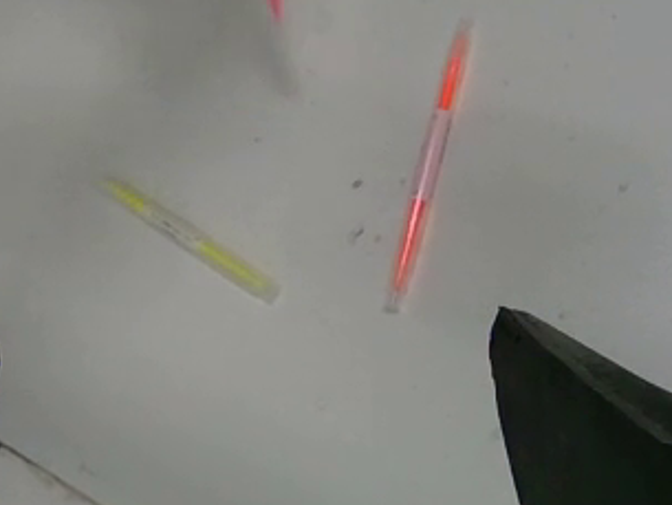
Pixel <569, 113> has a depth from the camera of 41.5 centimeters.
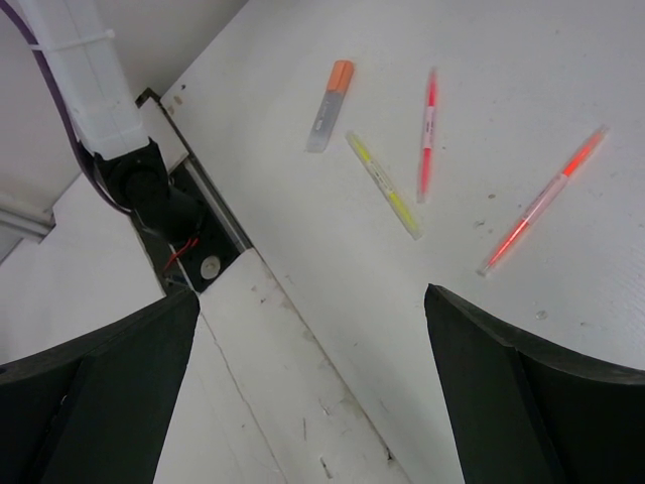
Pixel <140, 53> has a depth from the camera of 64.2 centimeters.
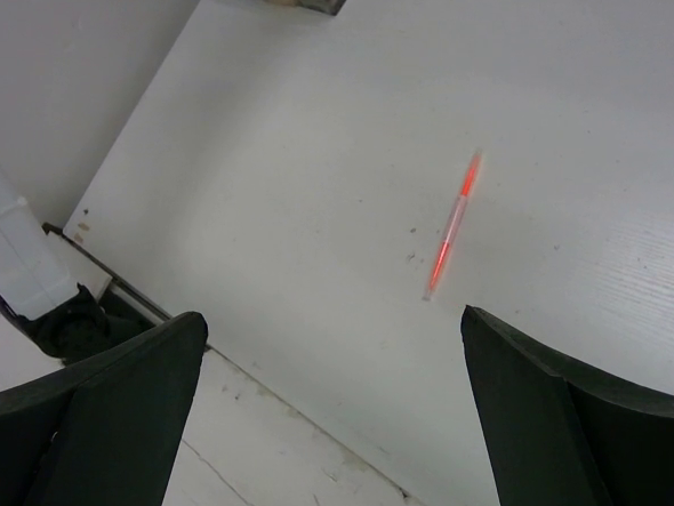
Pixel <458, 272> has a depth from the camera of 40.4 centimeters.
